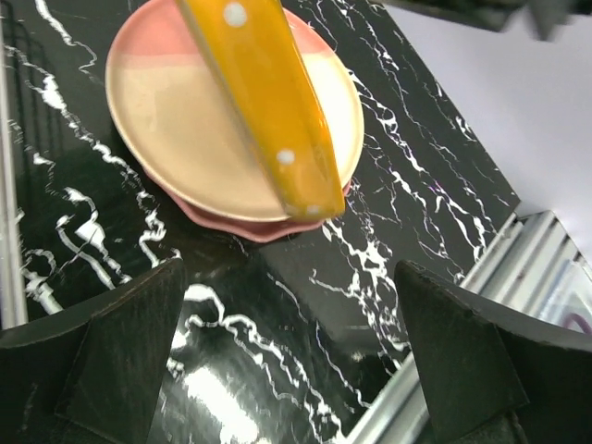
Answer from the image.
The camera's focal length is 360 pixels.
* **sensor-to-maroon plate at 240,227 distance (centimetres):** 27.5
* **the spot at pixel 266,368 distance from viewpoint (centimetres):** 28.4
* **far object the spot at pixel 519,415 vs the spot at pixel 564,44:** spot at pixel 564,44
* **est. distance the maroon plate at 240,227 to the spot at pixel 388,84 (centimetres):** 26.4
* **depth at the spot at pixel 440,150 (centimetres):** 42.9
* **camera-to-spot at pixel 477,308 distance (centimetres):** 9.5
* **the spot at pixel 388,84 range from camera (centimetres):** 41.7
